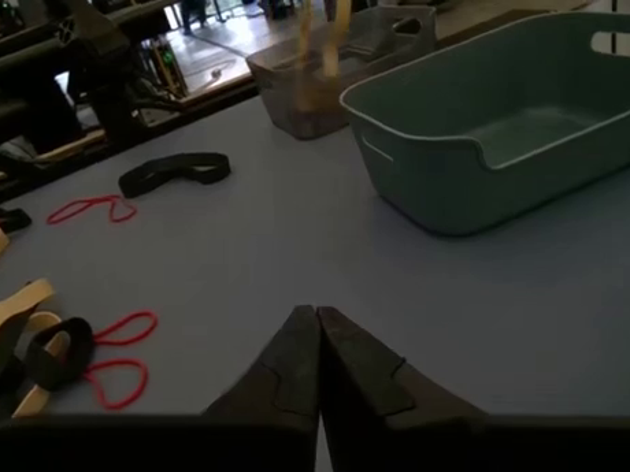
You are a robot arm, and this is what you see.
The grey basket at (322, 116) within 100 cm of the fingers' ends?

Yes

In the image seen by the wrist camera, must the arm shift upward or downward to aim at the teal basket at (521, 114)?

Up

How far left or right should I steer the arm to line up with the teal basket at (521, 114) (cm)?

Right 20 cm

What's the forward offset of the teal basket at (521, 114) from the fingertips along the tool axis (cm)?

31 cm

